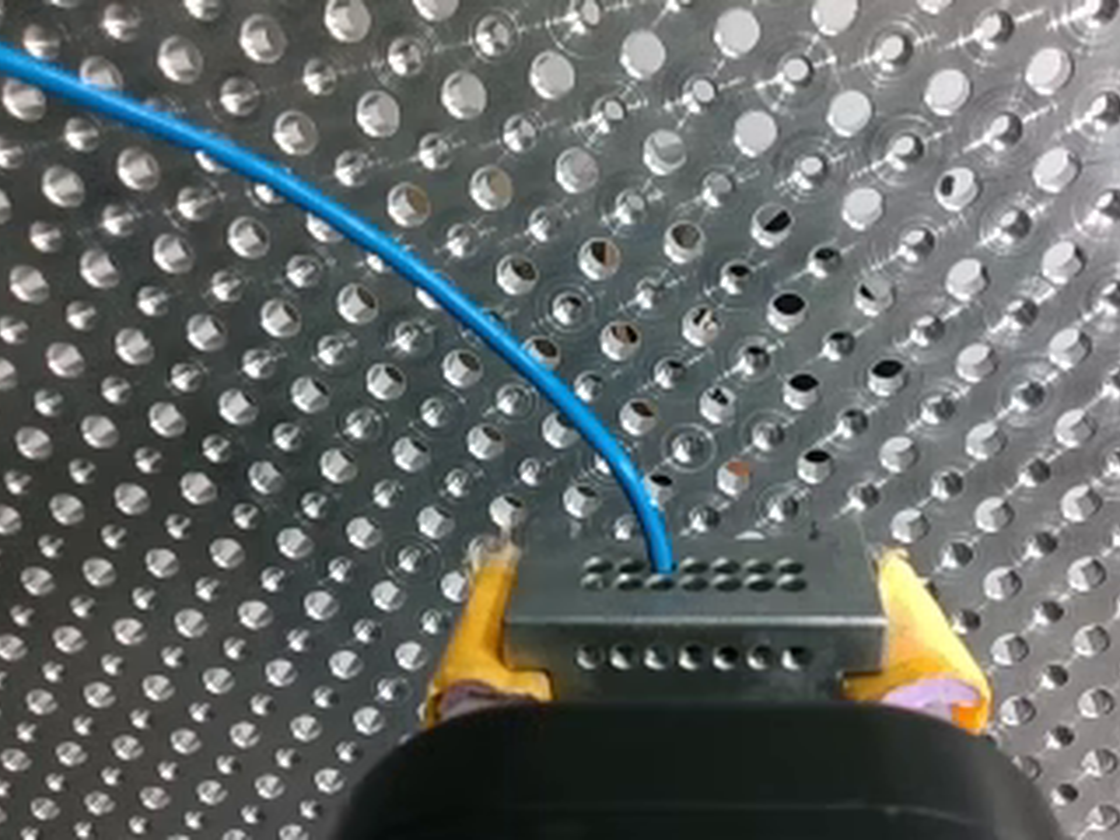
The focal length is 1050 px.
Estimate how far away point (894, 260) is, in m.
0.233
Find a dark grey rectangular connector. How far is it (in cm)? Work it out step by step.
Pixel: (750, 628)
Edges: (509, 617), (883, 617)
Size in pixels = 883 − 509 = 374 px
Real size ≈ 4.0 cm
Distance = focal length × real size / size in pixels = 1050 × 4.0 / 374 = 11.2 cm
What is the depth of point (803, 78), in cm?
21.9
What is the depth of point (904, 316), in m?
0.238
